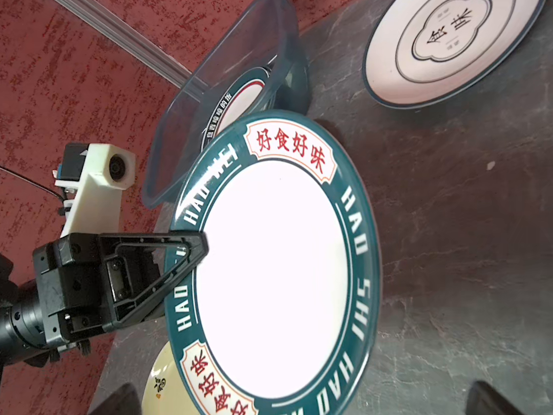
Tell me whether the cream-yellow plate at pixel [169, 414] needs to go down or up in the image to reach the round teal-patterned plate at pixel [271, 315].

Up

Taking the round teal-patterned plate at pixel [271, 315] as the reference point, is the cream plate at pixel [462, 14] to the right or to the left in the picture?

Right

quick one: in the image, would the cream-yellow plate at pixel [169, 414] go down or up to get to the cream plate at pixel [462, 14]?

Up

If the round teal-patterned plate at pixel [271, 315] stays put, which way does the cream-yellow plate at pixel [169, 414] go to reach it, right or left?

Right

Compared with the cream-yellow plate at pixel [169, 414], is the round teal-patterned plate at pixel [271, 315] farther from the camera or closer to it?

Closer

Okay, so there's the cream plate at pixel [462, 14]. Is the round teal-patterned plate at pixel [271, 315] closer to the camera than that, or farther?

Closer

